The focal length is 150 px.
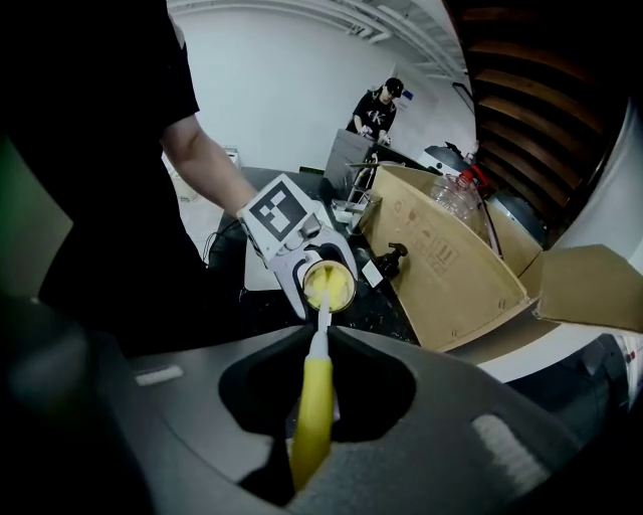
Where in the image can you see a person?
(381, 105)

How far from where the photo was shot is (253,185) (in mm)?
575

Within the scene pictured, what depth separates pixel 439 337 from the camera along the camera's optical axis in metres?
0.27

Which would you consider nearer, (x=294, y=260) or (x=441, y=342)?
(x=294, y=260)

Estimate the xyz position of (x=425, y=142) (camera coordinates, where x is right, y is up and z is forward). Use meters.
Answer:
(1.868, 1.964, 2.055)

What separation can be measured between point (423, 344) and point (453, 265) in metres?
0.23

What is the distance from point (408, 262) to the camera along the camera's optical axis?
35.8cm

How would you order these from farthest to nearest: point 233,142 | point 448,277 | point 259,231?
point 233,142 → point 448,277 → point 259,231

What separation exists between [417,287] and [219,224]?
0.57 metres

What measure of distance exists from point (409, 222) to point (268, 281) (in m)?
0.37

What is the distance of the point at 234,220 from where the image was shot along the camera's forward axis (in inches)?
16.59

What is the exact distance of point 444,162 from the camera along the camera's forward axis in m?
0.87

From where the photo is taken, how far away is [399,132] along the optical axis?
1.97 meters

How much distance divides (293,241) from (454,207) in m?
0.63

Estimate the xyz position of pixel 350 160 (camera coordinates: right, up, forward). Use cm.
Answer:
(17.4, 55.7, 83.8)

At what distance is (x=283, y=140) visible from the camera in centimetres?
180.8

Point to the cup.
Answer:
(329, 286)

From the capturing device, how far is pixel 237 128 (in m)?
1.52

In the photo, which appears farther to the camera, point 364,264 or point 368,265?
point 364,264
